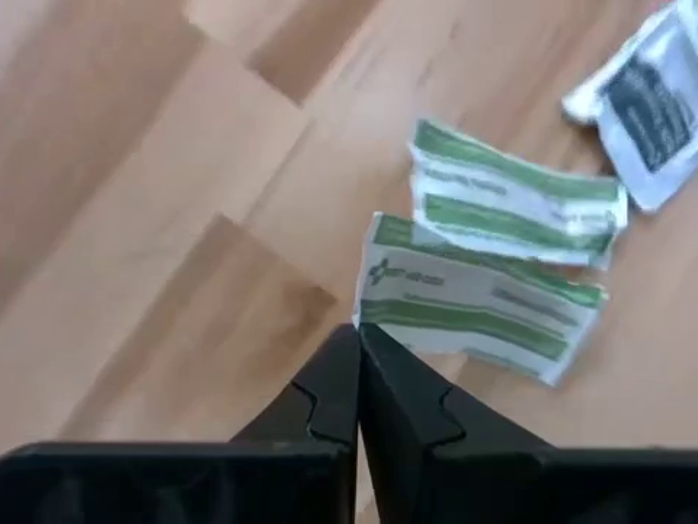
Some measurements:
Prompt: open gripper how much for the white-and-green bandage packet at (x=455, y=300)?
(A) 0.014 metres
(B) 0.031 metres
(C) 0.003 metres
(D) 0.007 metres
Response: B

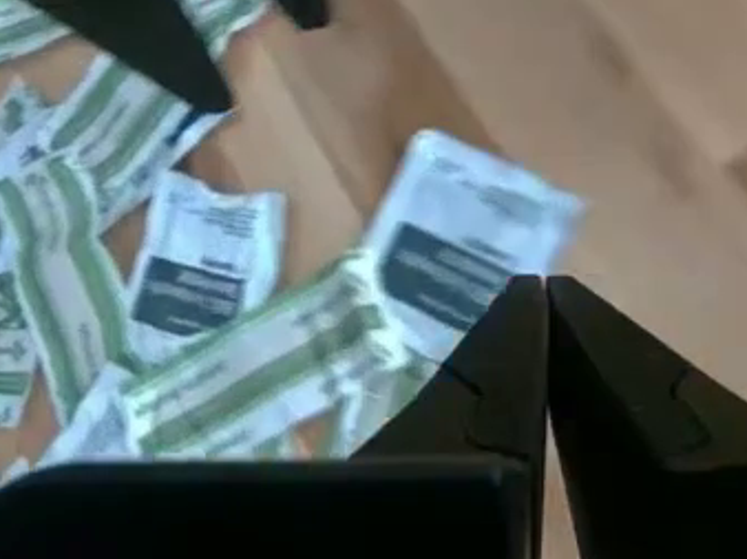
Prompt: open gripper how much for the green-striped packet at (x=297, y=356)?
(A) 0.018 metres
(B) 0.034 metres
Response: B

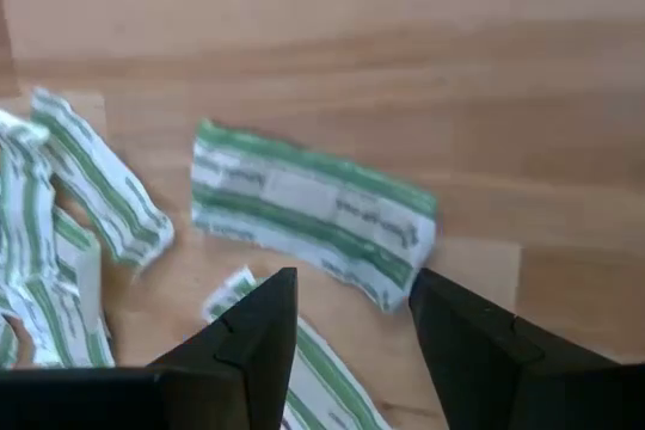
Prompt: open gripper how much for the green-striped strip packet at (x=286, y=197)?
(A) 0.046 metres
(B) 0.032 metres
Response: B

